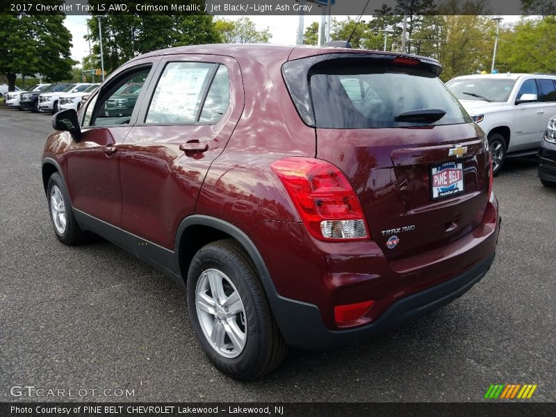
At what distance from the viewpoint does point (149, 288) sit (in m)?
3.74

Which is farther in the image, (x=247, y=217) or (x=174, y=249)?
(x=174, y=249)

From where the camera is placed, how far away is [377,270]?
2162mm

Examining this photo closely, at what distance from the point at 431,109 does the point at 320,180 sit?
849 millimetres

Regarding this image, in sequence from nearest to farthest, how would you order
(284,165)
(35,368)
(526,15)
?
(284,165) → (35,368) → (526,15)

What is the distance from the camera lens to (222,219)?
2436mm

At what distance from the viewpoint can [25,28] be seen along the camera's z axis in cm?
3694

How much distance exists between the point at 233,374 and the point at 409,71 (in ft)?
6.50

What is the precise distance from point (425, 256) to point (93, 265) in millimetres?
2983

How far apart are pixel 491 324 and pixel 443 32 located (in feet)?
166

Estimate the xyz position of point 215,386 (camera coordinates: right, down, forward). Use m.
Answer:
(-0.34, 0.96, 2.57)

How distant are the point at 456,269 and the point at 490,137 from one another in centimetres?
653

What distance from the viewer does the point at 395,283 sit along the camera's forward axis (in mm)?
2225

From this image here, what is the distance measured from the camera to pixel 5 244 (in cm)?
467

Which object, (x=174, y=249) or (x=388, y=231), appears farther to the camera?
(x=174, y=249)

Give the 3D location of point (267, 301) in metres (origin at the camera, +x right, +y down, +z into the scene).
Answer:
(-0.05, 0.46, 2.32)

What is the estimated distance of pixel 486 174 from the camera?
2.89 m

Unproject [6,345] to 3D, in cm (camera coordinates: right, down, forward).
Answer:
(-166, 84, 290)

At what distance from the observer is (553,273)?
4070 mm

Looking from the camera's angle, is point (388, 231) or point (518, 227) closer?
point (388, 231)

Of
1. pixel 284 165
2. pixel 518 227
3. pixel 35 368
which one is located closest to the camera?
pixel 284 165

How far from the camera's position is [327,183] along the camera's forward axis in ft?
6.97

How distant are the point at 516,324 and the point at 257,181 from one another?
2.16m
